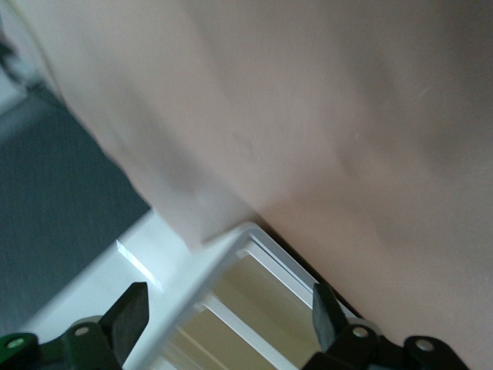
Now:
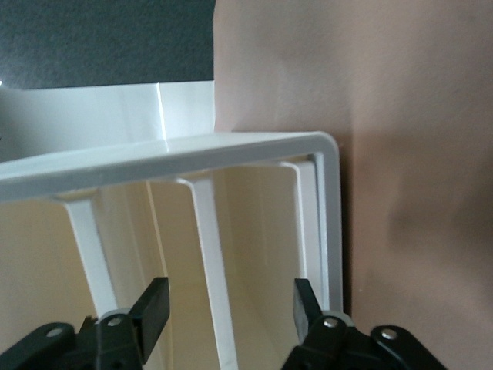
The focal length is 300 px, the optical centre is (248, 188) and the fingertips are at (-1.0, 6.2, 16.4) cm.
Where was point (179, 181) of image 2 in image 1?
[198, 309]
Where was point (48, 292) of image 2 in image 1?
out of view
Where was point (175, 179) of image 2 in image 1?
[194, 311]
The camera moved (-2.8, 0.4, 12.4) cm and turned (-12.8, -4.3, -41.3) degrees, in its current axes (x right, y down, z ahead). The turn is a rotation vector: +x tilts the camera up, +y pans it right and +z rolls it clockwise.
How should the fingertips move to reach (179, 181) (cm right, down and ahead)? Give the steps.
Same point in image 1: (198, 309)
Lens distortion: small
Without the rotation = (198, 309) rotated by (12.8, 4.3, 41.3) degrees = (180, 190)
Disparity in y = 190 − 181 = 9 px, too small to triangulate
Estimated depth ≈ 16.9 cm
Right of the camera = (x − centre x) × depth / focal length = (179 − 248) × 16.9 / 300 = -3.9 cm
Down from the camera = (y − centre y) × depth / focal length = (181 − 188) × 16.9 / 300 = -0.4 cm
From the fingertips = (right, down, depth) − fingertips = (-3.9, -0.4, 16.9) − (-1.0, 6.2, 16.4) = (-2.9, -6.6, 0.5) cm
Is that point where the fingertips would close? no
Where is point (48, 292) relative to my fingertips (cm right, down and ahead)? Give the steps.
Same point in image 1: out of view, so can't triangulate
Estimated depth ≈ 21.8 cm
Right of the camera ≈ -14.8 cm
Down from the camera ≈ 7.7 cm
From the fingertips = (right, down, depth) − fingertips = (-14.8, 7.7, 21.8) − (-1.0, 6.2, 16.4) = (-13.8, 1.5, 5.4) cm
Is that point where the fingertips would close? no
